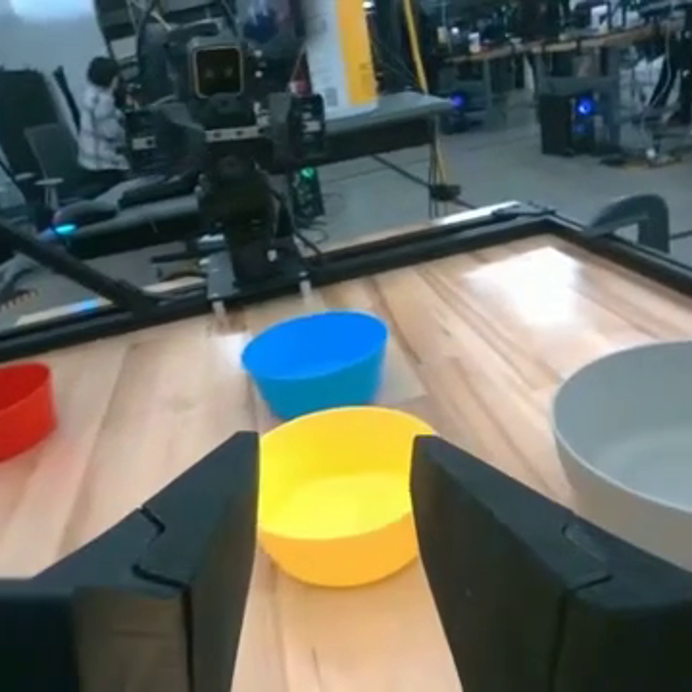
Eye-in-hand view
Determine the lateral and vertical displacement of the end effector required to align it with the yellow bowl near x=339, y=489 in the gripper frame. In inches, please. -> Right: 0.8 inches / down: 6.4 inches.
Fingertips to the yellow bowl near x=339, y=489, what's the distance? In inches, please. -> Around 11.4 inches.
